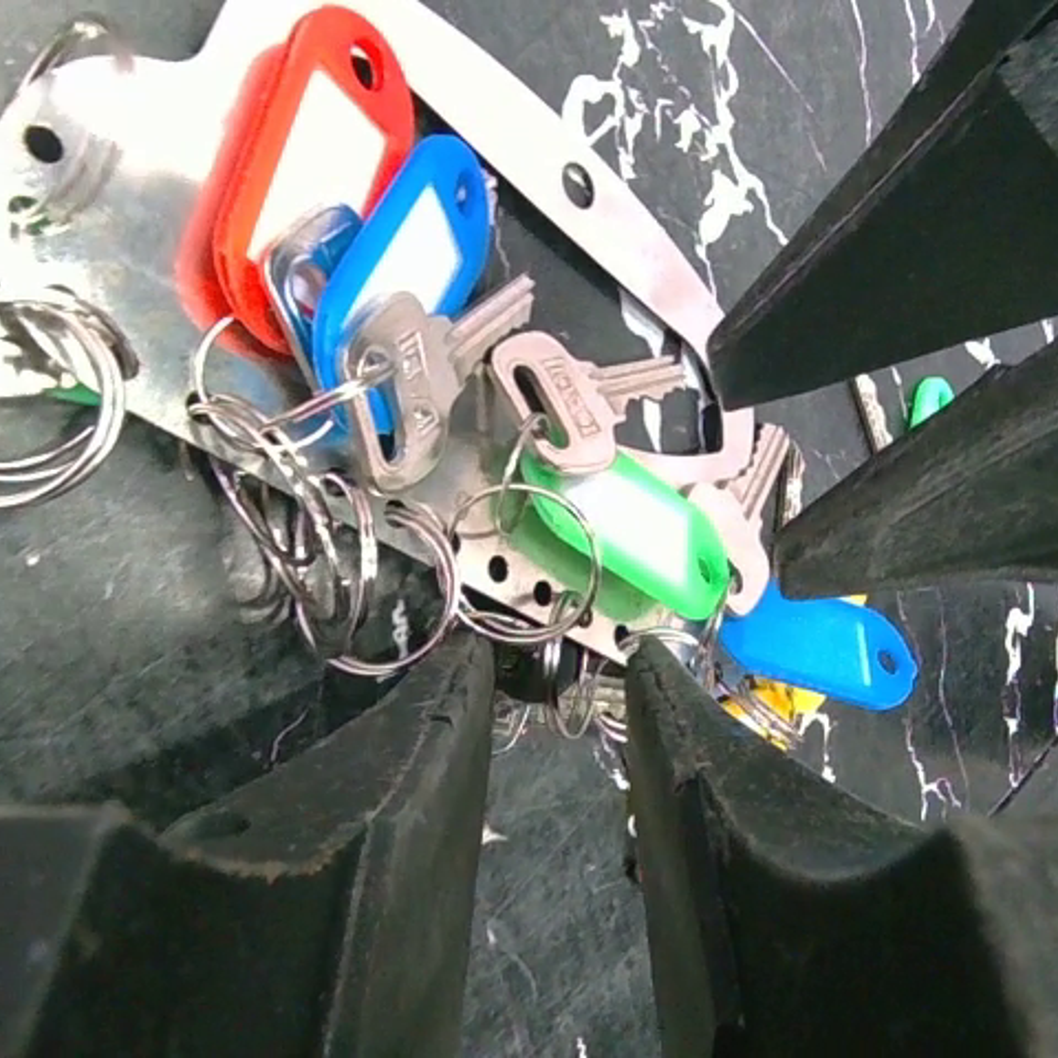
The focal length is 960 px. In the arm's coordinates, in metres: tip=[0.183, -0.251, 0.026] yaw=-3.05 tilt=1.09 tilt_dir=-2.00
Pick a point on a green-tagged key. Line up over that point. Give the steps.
Green-tagged key: at (660, 541)
Where the gripper would land: (543, 650)
Offset right in the image: about 0.013 m
Offset up in the image: about 0.017 m
Image right, in the arm's axes = (cos(yaw), sin(yaw)) = (cos(-3.05), sin(-3.05)) = (-0.996, -0.091)
Image up, in the arm's axes = (-sin(yaw), cos(yaw)) = (0.091, -0.996)
Move = offset right * image right + offset up * image up = 0.013 * (-0.996, -0.091) + 0.017 * (0.091, -0.996) = (-0.011, -0.018) m
Target = tip + move = (0.183, -0.251) + (-0.011, -0.018) = (0.172, -0.269) m
Distance to move = sqrt((-0.011)^2 + (-0.018)^2) = 0.021 m
Lined up before moving (within 0.02 m)? 0.021 >= 0.02, so no
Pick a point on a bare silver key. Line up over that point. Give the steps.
Bare silver key: at (583, 391)
Where the gripper would land: (543, 650)
Offset right in the image: about 0.000 m
Offset up in the image: about 0.040 m
Image right, in the arm's axes = (cos(yaw), sin(yaw)) = (cos(-3.05), sin(-3.05)) = (-0.996, -0.091)
Image up, in the arm's axes = (-sin(yaw), cos(yaw)) = (0.091, -0.996)
Move = offset right * image right + offset up * image up = 0.000 * (-0.996, -0.091) + 0.040 * (0.091, -0.996) = (0.004, -0.040) m
Target = tip + move = (0.183, -0.251) + (0.004, -0.040) = (0.187, -0.291) m
Distance to move = sqrt(0.004^2 + (-0.040)^2) = 0.040 m
Lined up before moving (within 0.02 m)? 0.040 >= 0.02, so no
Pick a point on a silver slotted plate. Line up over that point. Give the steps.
Silver slotted plate: at (155, 109)
Where the gripper would land: (543, 650)
Offset right in the image: about -0.060 m
Offset up in the image: about 0.069 m
Image right, in the arm's axes = (cos(yaw), sin(yaw)) = (cos(-3.05), sin(-3.05)) = (-0.996, -0.091)
Image up, in the arm's axes = (-sin(yaw), cos(yaw)) = (0.091, -0.996)
Move = offset right * image right + offset up * image up = -0.060 * (-0.996, -0.091) + 0.069 * (0.091, -0.996) = (0.066, -0.063) m
Target = tip + move = (0.183, -0.251) + (0.066, -0.063) = (0.249, -0.314) m
Distance to move = sqrt(0.066^2 + (-0.063)^2) = 0.091 m
Lined up before moving (within 0.02 m)? 0.091 >= 0.02, so no
